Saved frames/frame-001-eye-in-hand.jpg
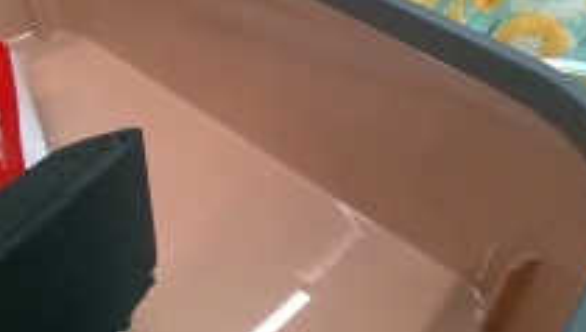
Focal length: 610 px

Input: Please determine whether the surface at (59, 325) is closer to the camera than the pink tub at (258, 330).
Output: yes
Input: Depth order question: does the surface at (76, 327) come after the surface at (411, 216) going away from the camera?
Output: no
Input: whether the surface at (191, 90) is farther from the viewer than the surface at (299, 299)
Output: yes
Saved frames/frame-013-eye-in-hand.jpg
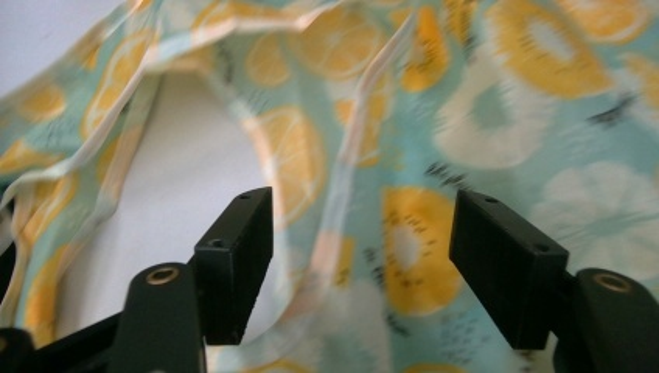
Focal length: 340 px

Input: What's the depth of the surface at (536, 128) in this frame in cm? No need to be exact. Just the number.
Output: 12
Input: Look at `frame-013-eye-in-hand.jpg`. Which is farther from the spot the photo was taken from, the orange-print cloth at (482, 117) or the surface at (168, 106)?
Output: surface at (168, 106)
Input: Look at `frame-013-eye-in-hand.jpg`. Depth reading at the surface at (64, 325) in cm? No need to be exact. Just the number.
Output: 12
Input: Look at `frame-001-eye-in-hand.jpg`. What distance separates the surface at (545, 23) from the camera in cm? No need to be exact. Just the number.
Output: 29
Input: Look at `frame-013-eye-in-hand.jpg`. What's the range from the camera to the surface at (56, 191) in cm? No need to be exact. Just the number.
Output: 14
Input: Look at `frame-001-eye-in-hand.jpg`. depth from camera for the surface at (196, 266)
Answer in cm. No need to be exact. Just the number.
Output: 21
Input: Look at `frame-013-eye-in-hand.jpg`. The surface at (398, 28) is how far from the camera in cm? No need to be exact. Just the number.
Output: 16
